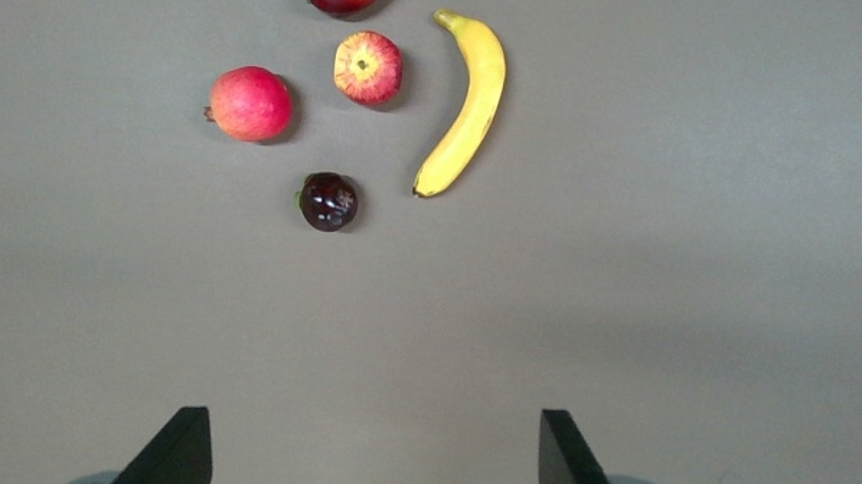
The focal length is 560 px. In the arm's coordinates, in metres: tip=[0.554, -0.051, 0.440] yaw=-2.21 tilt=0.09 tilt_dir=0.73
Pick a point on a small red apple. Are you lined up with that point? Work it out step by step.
Small red apple: pixel (368, 58)
Spot straight below the gripper: (436, 254)
Offset right in the picture ≈ -0.058 m
Offset up in the picture ≈ 0.196 m
Picture right, in the arm's axes = (cos(yaw), sin(yaw)) = (cos(-2.21), sin(-2.21)) = (-0.597, -0.803)
Picture up, in the arm's axes = (-sin(yaw), cos(yaw)) = (0.803, -0.597)
Move = offset right * picture right + offset up * picture up = -0.058 * (-0.597, -0.803) + 0.196 * (0.803, -0.597) = (0.192, -0.070) m
Target = tip + move = (0.554, -0.051) + (0.192, -0.070) = (0.746, -0.121) m
Distance to move = sqrt(0.192^2 + (-0.070)^2) = 0.204 m
Lined up (within 0.02 m)? 0.204 >= 0.02, so no
